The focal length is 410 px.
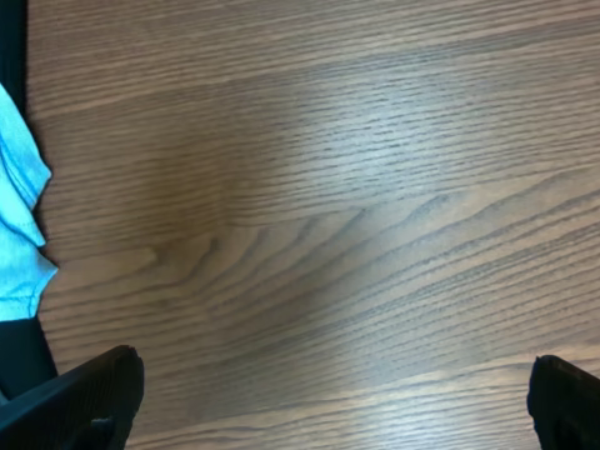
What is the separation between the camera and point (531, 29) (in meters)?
0.235

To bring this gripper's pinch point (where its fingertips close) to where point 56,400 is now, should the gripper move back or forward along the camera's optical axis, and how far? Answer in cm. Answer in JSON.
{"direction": "back", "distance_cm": 2.3}

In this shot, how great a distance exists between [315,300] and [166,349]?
10.0cm

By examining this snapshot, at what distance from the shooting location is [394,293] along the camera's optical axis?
260 millimetres

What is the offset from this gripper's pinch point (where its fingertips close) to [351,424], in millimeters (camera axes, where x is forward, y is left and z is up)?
(178, -27, -102)

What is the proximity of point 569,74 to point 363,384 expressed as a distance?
240 mm

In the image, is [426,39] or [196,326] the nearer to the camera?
[426,39]

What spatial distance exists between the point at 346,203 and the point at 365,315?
0.075 metres

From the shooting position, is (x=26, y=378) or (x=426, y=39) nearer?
(x=426, y=39)

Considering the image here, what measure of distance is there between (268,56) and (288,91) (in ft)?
0.075

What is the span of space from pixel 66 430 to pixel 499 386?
10.77 inches

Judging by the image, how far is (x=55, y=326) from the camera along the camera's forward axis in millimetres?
268

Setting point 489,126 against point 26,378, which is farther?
point 26,378

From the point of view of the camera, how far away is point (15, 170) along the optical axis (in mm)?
238

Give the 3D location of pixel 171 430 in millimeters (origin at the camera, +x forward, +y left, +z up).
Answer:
(276, 84, -136)

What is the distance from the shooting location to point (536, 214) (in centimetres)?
25.0

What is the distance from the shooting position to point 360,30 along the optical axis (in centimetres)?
23.9

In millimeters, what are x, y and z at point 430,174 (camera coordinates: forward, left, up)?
(249, -82, 32)

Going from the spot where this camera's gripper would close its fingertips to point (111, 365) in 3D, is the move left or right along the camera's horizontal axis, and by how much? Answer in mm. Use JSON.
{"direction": "left", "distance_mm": 47}

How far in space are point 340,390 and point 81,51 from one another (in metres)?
0.261

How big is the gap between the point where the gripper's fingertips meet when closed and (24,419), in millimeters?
58

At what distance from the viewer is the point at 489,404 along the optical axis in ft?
0.883

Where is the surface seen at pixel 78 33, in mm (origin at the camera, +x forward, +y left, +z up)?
(244, 126, 110)

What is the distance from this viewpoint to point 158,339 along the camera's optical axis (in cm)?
26.7

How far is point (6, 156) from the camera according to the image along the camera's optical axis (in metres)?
0.236
